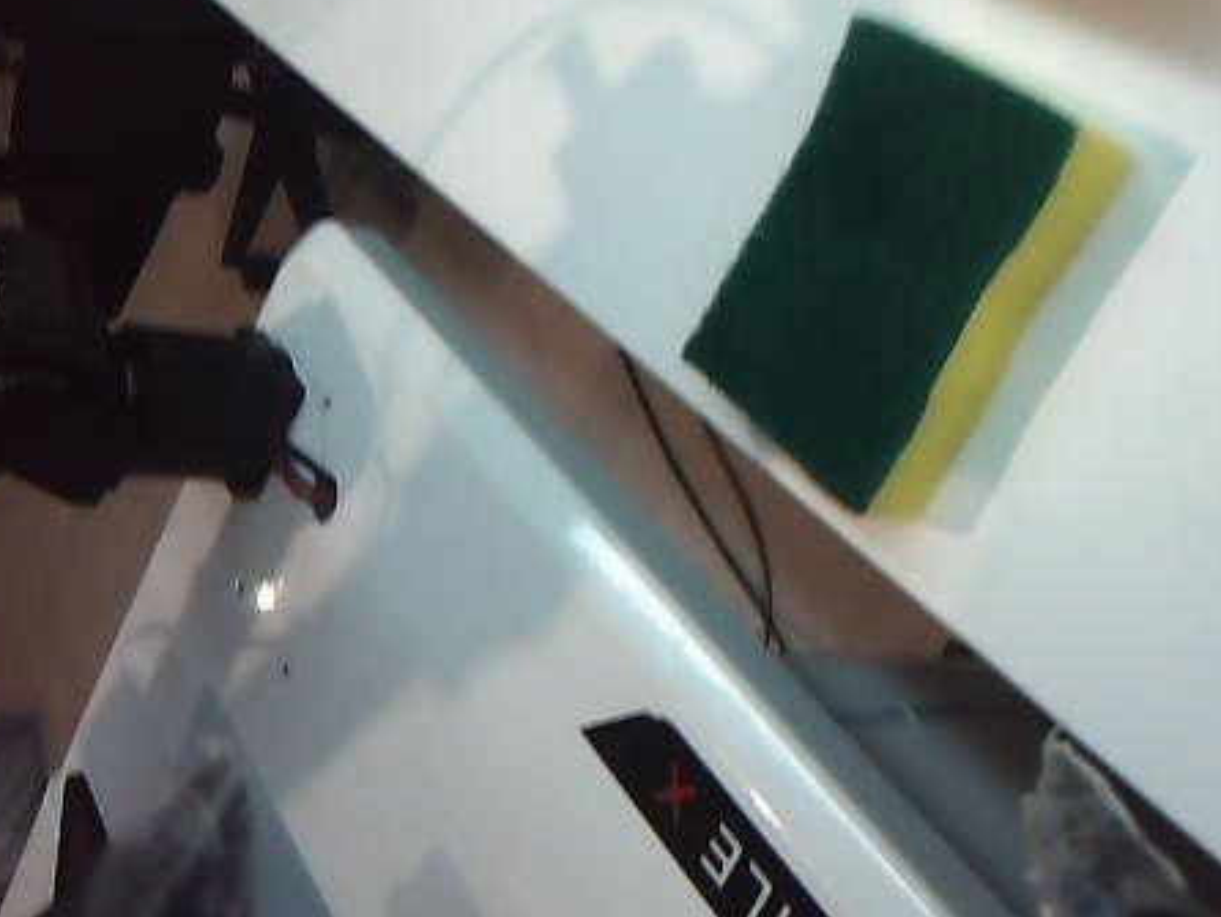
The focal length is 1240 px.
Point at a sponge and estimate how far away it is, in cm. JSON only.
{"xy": [934, 201], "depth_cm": 28.0}
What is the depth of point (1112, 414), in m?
0.27
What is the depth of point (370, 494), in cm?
46.5
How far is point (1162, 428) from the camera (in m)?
0.27
